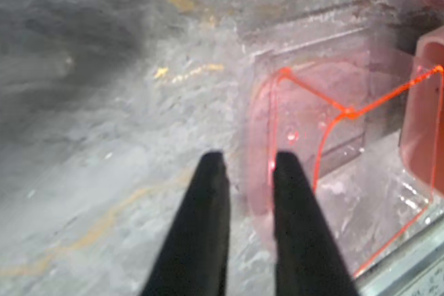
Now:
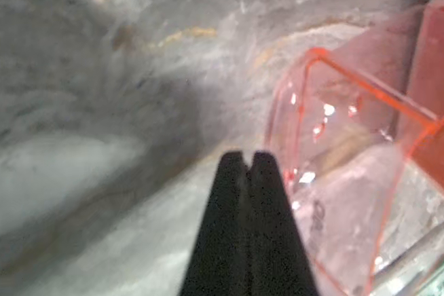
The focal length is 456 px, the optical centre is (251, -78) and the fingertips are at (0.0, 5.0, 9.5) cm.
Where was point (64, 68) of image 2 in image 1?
[122, 94]
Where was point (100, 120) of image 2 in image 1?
[143, 132]
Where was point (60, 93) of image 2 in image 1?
[119, 111]
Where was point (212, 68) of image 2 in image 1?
[222, 95]
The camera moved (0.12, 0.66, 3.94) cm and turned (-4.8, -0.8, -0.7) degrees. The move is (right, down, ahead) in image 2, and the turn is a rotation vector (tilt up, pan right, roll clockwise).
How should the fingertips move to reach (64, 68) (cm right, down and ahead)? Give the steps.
Match in image 1: (122, 94)
Lens distortion: small
Without the rotation = (122, 94) rotated by (4.8, 0.8, 0.7) degrees = (130, 50)
Parallax in x = 130 - 64 = 66 px
Pixels from centre = 130 - 251 = -121 px
Depth = (focal length * move right - pixels from centre * move ahead) / parallax = (456 * 0.12 - (-121) * 3.94) / 66 = (54.72 - (-476.74)) / 66 = 531.46 / 66 = 8.1 cm
Right of the camera: about -3.3 cm
Down from the camera: about 2.4 cm
Offset = (right, down, depth) - fingertips = (-3.3, 2.4, 8.1) - (0.0, 5.0, 9.5) = (-3.3, -2.6, -1.4) cm
Would the fingertips close on that exact spot? no
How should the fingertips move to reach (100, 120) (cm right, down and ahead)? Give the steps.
Match in image 1: (143, 132)
Lens distortion: small
Without the rotation = (143, 132) rotated by (4.8, 0.8, 0.7) degrees = (151, 86)
Parallax in x = 151 - 100 = 51 px
Pixels from centre = 151 - 251 = -100 px
Depth = (focal length * move right - pixels from centre * move ahead) / parallax = (456 * 0.12 - (-100) * 3.94) / 51 = (54.72 - (-394)) / 51 = 448.72 / 51 = 8.8 cm
Right of the camera: about -2.9 cm
Down from the camera: about 3.6 cm
Offset = (right, down, depth) - fingertips = (-2.9, 3.6, 8.8) - (0.0, 5.0, 9.5) = (-2.9, -1.4, -0.7) cm
Would the fingertips close on that exact spot? maybe
